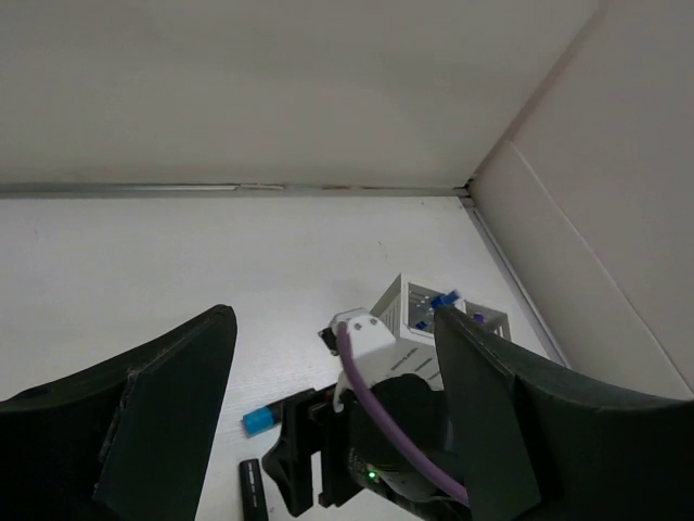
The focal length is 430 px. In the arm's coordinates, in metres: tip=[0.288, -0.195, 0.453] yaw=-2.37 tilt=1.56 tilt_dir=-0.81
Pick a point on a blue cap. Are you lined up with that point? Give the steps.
Blue cap: pixel (258, 420)
Where the gripper would land, going straight down: (208, 509)
Gap right in the picture: about 0.040 m
Gap up in the picture: about 0.099 m
Picture right, in the arm's axes = (cos(yaw), sin(yaw)) = (cos(-2.37), sin(-2.37)) = (-0.717, -0.697)
Picture up, in the arm's axes = (-sin(yaw), cos(yaw)) = (0.697, -0.717)
Move = gap right * picture right + gap up * picture up = 0.040 * (-0.717, -0.697) + 0.099 * (0.697, -0.717) = (0.040, -0.099) m
New position = tip + move = (0.288, -0.195) + (0.040, -0.099) = (0.328, -0.294) m
Distance to move = sqrt(0.040^2 + (-0.099)^2) = 0.107 m
Lined up (within 0.02 m)? 0.107 >= 0.02, so no
